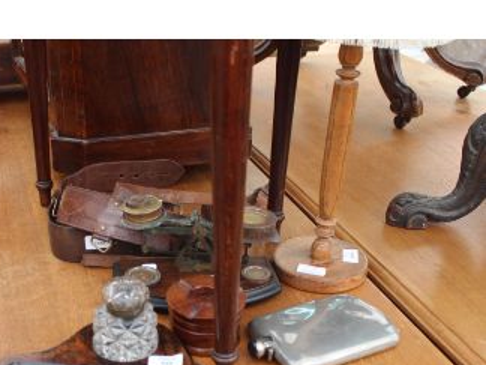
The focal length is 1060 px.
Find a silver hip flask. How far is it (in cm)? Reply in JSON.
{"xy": [321, 334], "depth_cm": 110.1}
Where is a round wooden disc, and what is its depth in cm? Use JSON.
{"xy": [333, 269], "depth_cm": 120.7}
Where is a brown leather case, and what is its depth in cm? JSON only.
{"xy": [99, 205], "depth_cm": 124.3}
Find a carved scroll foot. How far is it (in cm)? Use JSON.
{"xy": [396, 87], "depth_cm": 165.9}
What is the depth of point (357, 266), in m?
1.212
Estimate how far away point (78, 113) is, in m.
1.380
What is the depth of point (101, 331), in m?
1.039
